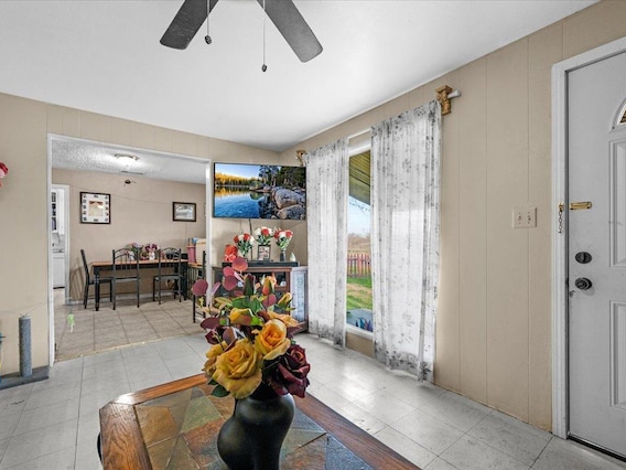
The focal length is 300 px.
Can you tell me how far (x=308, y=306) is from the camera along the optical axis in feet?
12.0

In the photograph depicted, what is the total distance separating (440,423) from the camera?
1919 millimetres

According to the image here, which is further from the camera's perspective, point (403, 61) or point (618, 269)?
point (403, 61)

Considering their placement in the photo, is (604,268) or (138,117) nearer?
(604,268)

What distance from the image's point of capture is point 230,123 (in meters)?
3.22

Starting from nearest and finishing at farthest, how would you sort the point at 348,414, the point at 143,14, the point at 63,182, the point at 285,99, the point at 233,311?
the point at 233,311 < the point at 143,14 < the point at 348,414 < the point at 285,99 < the point at 63,182

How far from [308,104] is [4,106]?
103 inches

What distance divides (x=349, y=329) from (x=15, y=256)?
10.3ft

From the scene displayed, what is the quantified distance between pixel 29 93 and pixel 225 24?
204cm

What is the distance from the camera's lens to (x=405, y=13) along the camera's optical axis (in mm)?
1715

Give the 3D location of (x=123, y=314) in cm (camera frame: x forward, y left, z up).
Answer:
(434, 285, -120)

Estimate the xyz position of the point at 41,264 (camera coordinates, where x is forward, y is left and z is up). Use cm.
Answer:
(258, 246, -26)

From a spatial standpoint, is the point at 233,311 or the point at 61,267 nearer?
the point at 233,311

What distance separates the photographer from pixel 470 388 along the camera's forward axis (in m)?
2.20

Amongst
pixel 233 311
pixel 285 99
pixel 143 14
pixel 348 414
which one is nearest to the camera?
pixel 233 311

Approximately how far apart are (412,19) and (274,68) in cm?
99

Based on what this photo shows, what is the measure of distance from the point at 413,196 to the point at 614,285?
1.27 metres

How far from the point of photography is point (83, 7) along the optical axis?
5.15 ft

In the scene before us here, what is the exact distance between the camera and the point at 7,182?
2.42 meters

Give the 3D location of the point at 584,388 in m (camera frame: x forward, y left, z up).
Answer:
(1.75, -1.50, -0.85)

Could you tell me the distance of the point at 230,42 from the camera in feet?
6.28

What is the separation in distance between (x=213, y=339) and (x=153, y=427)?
467 millimetres

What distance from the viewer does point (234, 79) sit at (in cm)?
237
